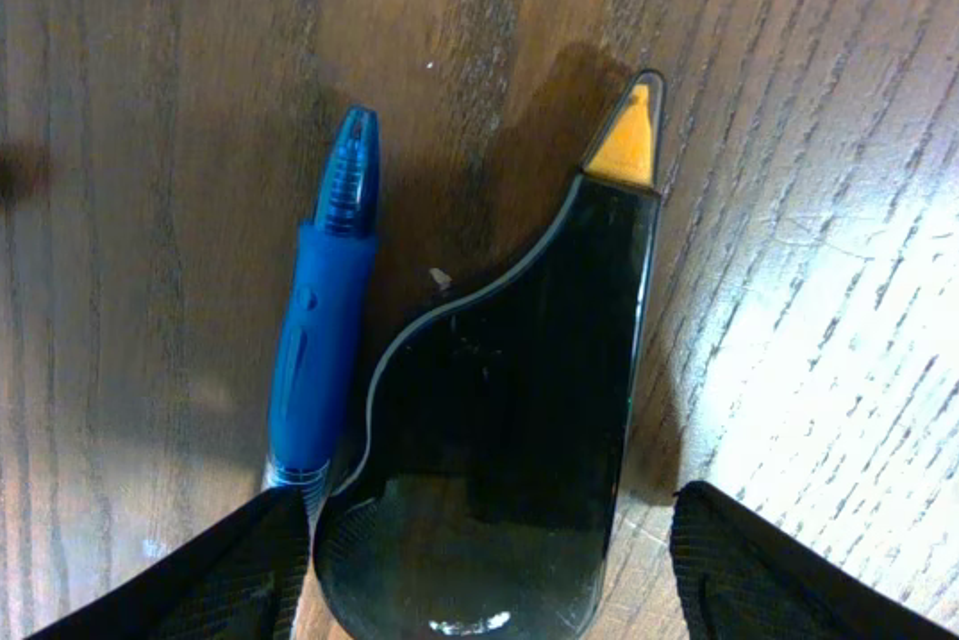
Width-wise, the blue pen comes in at 1 cm.
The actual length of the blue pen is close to 6 cm.
